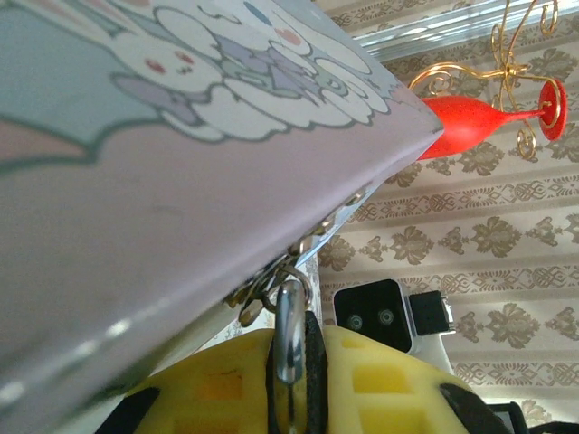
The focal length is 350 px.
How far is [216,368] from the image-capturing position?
0.07 metres

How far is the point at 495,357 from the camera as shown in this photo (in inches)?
21.32

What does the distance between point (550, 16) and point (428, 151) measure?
407mm

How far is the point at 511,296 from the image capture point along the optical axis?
1.810 ft

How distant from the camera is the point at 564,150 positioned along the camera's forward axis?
0.57 m

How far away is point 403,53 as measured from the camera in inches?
27.47

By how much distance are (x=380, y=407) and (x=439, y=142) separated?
1.468 ft

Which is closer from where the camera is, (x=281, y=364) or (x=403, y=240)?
(x=281, y=364)

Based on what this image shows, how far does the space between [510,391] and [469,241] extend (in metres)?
0.23

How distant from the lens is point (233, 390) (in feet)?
0.23

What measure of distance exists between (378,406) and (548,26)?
0.80 metres

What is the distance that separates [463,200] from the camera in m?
0.60

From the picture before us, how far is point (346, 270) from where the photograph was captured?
644mm

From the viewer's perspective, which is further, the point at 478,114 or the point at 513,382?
the point at 513,382

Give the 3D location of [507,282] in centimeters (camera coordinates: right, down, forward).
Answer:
(34.2, 10.4, 55.7)

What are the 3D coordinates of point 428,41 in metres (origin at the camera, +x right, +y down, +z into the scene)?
(0.263, -0.342, 0.676)

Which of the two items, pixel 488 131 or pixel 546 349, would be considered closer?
pixel 488 131

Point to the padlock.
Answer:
[312, 363]
